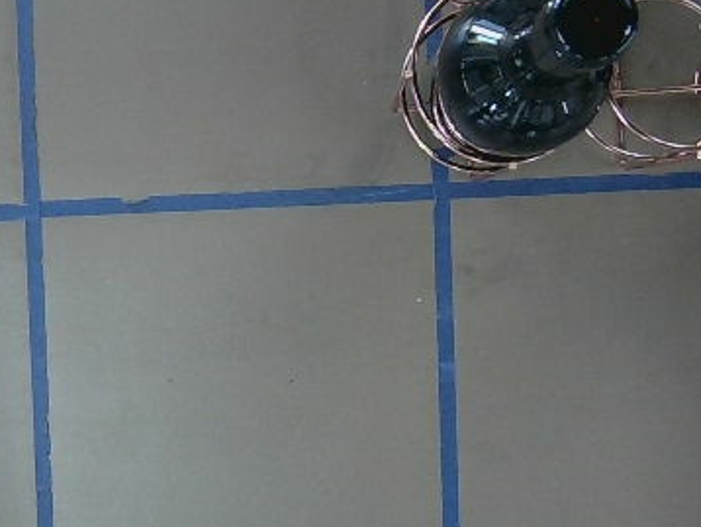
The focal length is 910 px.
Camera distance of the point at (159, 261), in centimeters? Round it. 54
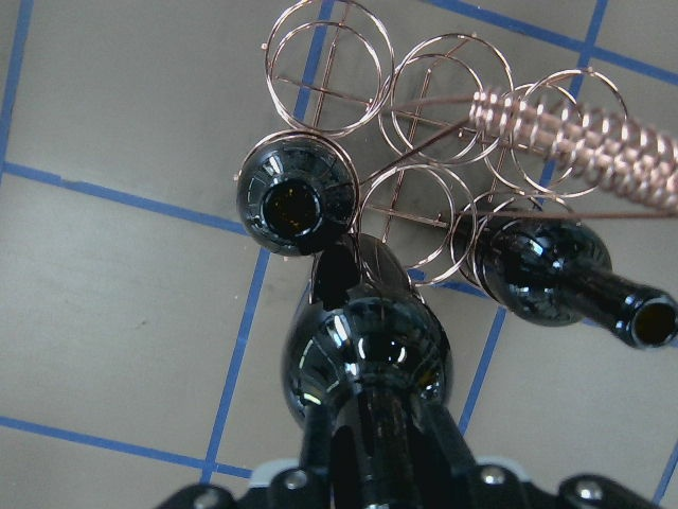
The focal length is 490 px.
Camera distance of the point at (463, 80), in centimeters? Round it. 44
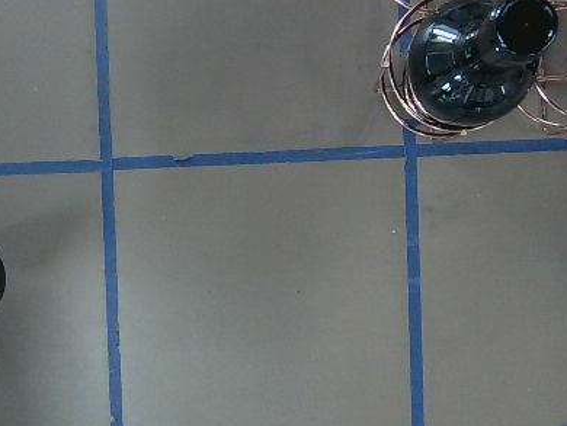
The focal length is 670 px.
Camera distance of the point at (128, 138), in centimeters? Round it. 55
